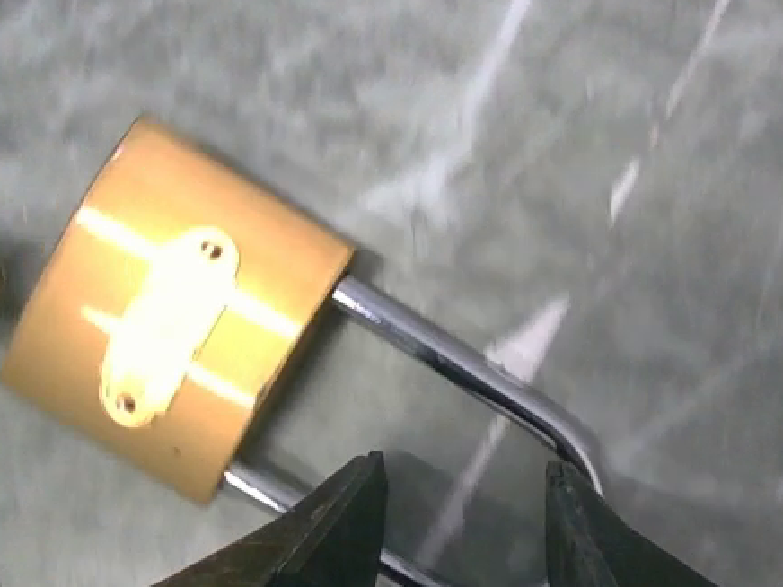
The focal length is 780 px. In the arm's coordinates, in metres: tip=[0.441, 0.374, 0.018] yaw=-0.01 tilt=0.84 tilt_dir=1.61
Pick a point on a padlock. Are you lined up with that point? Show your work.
Padlock: at (193, 275)
Where the gripper would land, going straight down: (462, 472)
Gap right in the image ≈ -0.045 m
Gap up in the image ≈ 0.037 m
Image right, in the arm's axes = (cos(yaw), sin(yaw)) = (cos(-0.01), sin(-0.01)) = (1.000, -0.010)
Image up, in the arm's axes = (-sin(yaw), cos(yaw)) = (0.010, 1.000)
Move = gap right × image right + gap up × image up = -0.045 × (1.000, -0.010) + 0.037 × (0.010, 1.000) = (-0.045, 0.037) m
Target = tip + move = (0.441, 0.374) + (-0.045, 0.037) = (0.396, 0.411) m
Distance to move = √((-0.045)² + 0.037²) = 0.058 m
Lined up (within 0.02 m)? 0.058 ≥ 0.02, so no
